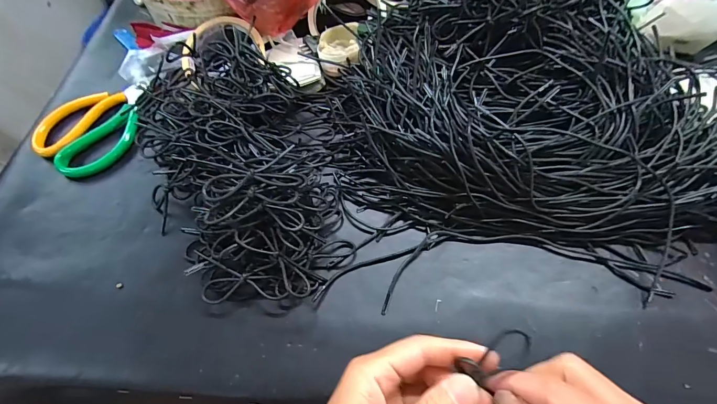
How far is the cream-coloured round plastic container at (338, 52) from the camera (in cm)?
37.9
